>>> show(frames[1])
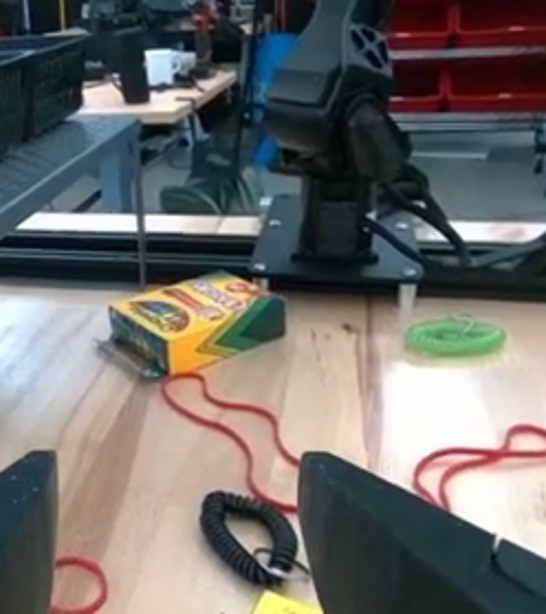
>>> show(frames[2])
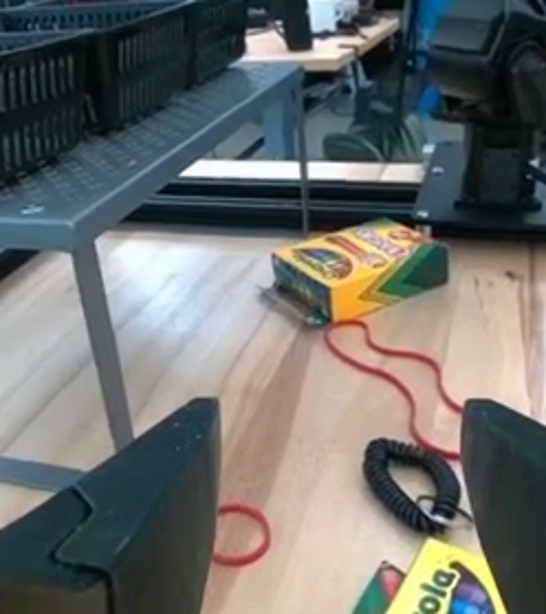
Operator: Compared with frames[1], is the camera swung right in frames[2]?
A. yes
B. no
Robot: B
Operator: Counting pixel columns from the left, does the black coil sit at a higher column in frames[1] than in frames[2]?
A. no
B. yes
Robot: A
